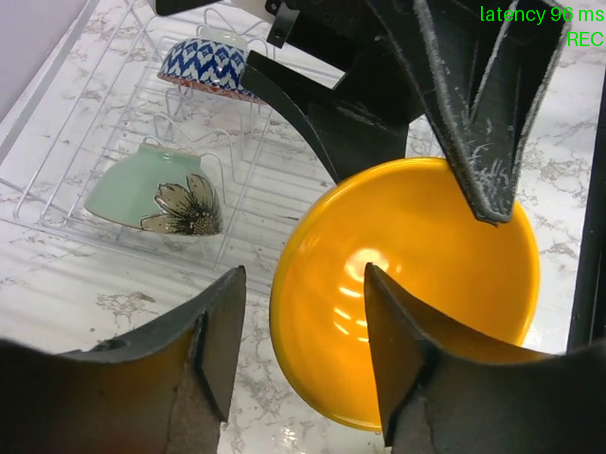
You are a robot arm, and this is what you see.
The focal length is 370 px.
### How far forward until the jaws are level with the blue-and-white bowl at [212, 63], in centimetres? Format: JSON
{"result_cm": 25.0}

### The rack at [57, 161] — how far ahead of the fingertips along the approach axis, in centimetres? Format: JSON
{"result_cm": 26.1}

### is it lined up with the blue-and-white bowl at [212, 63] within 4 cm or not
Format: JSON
{"result": false}

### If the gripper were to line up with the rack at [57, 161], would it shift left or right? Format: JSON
{"result": "left"}

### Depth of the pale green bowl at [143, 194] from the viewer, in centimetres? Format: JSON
{"result_cm": 29.1}

